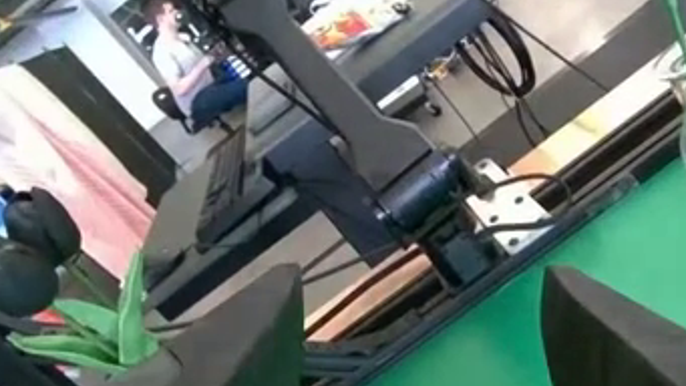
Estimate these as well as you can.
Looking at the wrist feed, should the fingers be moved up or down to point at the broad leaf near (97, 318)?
down

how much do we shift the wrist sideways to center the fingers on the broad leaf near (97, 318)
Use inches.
left by 6.4 inches

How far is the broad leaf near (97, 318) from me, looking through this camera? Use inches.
approx. 14.6 inches

